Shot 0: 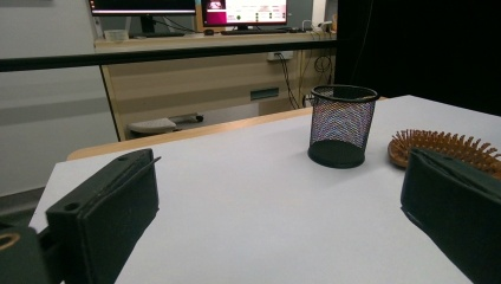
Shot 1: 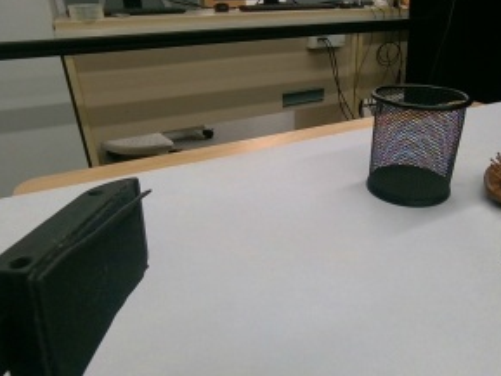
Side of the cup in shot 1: right.
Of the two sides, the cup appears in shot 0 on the right.
